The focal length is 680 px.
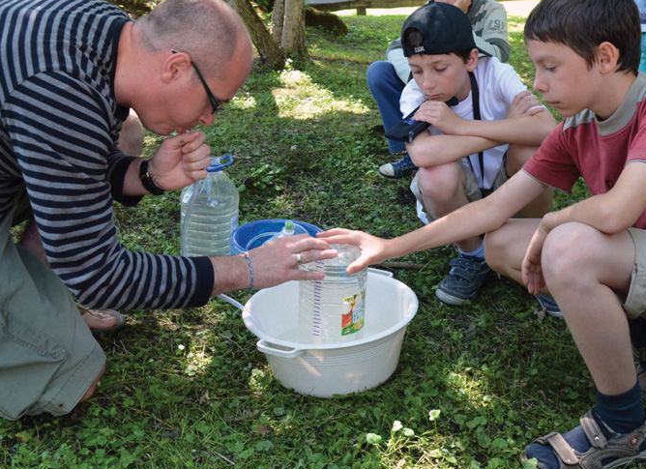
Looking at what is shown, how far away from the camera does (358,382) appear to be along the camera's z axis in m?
2.29

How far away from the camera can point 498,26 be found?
3828 millimetres

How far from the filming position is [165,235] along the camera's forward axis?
350 centimetres

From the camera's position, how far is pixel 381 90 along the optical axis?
12.9 feet

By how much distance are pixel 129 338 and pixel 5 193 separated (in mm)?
761

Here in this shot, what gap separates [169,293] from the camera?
6.42ft

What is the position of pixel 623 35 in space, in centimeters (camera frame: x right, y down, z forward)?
(86, -57, 197)

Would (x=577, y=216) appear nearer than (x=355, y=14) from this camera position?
Yes

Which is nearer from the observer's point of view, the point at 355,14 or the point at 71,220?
the point at 71,220

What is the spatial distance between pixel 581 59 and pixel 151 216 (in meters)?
2.42

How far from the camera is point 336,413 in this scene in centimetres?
225

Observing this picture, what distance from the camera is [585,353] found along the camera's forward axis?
1.95 m

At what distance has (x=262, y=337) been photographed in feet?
7.10

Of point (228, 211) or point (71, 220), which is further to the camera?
point (228, 211)

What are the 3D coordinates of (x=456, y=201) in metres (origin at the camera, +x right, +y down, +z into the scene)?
(0.56, -0.14, 2.87)

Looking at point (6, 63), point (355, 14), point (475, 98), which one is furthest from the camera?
point (355, 14)

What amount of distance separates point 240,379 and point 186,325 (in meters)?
0.44

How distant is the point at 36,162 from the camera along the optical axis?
5.72ft

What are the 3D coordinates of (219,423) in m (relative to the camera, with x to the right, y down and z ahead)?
(-0.34, 0.61, 2.21)

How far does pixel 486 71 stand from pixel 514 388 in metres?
1.42

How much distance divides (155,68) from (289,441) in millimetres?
1194

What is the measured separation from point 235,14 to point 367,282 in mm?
1117

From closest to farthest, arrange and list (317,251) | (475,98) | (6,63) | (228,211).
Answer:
(6,63)
(317,251)
(475,98)
(228,211)
